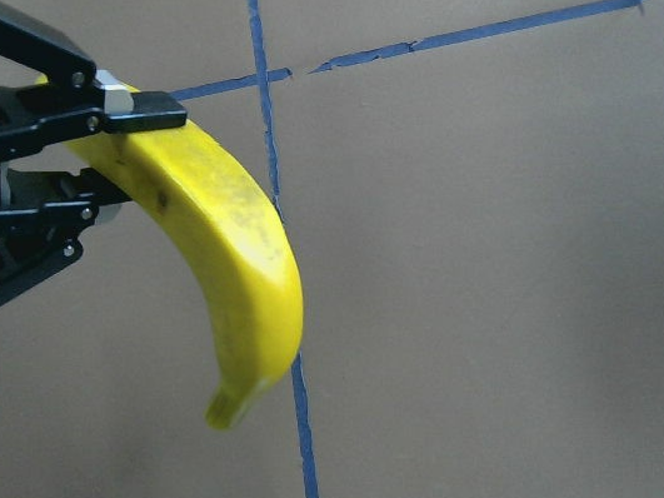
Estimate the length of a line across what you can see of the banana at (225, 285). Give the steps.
Actual size ≈ 9.5 cm
Edge pixels: (148, 132), (274, 382)
Size in the image = √((274 - 148)² + (382 - 132)²) = 280 px
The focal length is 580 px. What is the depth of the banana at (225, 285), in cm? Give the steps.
Distance from the camera = focal length × actual size / size in the image = 580 × 9.5 / 280 = 19.7 cm
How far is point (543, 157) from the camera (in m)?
0.441
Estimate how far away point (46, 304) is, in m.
0.490
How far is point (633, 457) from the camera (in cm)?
39.7
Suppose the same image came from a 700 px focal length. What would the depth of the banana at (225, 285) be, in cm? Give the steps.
Distance from the camera = focal length × actual size / size in the image = 700 × 9.5 / 280 = 23.8 cm
